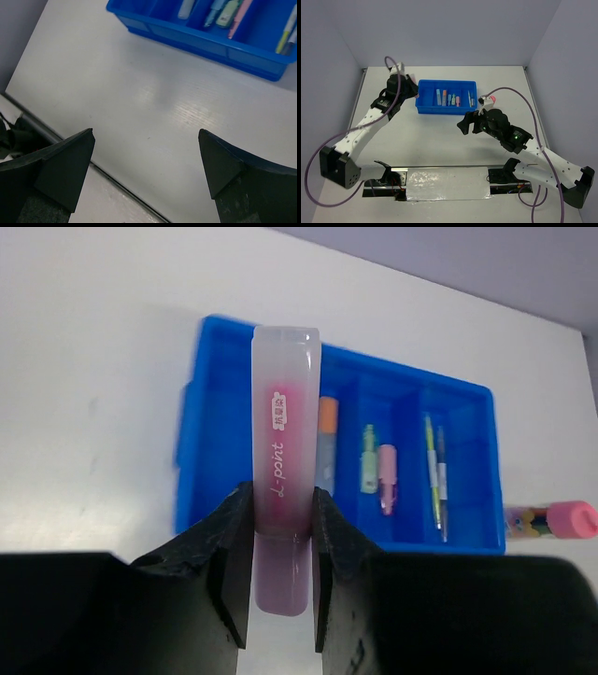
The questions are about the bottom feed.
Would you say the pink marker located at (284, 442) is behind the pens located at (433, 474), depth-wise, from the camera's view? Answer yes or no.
No
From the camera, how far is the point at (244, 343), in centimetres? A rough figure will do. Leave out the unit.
34
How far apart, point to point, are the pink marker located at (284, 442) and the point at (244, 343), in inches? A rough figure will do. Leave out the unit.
10
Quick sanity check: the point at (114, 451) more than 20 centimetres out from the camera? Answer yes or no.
Yes
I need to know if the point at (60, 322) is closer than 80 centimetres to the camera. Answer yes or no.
Yes
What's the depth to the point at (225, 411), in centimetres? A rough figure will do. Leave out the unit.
39
